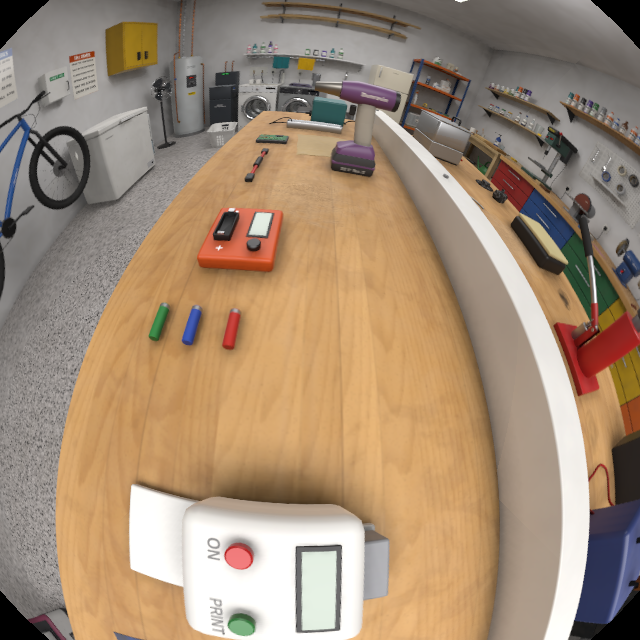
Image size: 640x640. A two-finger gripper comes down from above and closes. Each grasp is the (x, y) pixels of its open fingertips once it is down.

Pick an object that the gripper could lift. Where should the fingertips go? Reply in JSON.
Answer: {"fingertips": [[218, 330], [247, 332]]}

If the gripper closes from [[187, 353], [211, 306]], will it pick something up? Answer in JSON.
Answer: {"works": false, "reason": "slips"}

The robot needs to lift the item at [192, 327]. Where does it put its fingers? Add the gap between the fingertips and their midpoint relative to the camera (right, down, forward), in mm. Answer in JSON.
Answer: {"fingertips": [[182, 325], [206, 329]], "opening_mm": 33, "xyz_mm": [-149, 9, 273]}

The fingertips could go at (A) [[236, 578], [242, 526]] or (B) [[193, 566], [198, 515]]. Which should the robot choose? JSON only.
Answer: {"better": "A", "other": "misses"}

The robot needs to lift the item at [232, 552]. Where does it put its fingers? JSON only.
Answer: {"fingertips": [[214, 536], [269, 569]]}

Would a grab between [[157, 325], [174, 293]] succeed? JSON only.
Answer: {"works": false, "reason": "finger_hits_object"}

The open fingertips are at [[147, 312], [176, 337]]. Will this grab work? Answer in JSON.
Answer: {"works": true}

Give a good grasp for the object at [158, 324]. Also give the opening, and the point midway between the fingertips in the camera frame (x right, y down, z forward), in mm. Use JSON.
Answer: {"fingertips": [[149, 322], [173, 324]], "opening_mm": 35, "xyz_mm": [-196, 4, 269]}

